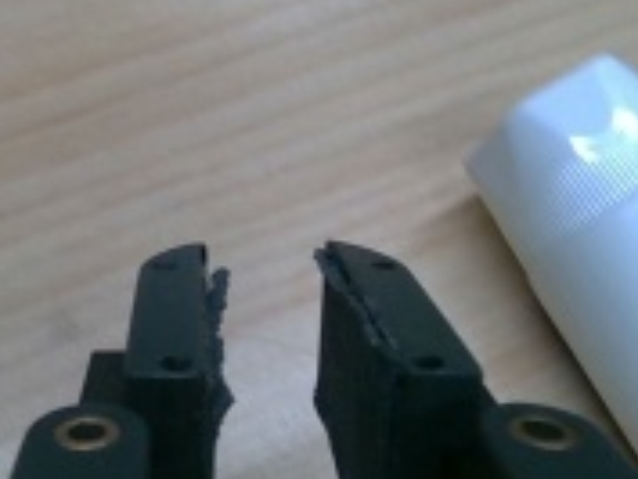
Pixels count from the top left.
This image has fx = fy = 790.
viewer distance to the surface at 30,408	138 mm
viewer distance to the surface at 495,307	168 mm
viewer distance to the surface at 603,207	143 mm
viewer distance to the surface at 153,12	194 mm
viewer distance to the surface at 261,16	199 mm
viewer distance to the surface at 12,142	167 mm
